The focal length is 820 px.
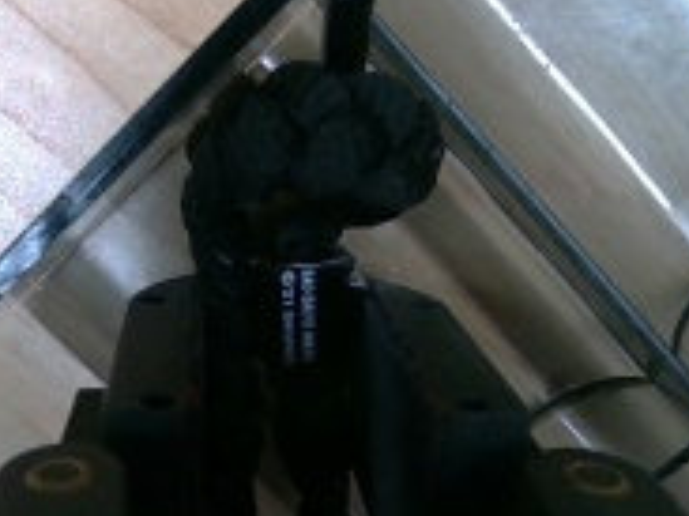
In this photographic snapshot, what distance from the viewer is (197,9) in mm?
99

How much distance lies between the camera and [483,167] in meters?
0.106

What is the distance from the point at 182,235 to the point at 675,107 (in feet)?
0.202

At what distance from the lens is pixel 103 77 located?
0.329ft

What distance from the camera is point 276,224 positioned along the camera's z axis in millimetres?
80

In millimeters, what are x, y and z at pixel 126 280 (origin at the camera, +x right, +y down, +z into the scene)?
(-29, 3, 107)

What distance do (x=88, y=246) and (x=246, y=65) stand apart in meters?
0.031

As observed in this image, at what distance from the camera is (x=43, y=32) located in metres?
0.099

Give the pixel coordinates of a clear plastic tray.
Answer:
(626, 114)

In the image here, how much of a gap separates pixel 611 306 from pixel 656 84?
0.028m

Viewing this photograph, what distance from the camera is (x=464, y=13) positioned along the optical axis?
0.102m

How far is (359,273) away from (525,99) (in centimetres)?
3.1

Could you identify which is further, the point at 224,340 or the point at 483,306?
the point at 483,306

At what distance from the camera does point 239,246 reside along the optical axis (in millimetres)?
84

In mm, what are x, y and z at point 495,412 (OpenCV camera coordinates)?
(13, 13, 73)

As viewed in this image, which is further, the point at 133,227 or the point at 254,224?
the point at 133,227

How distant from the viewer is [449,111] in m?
0.104
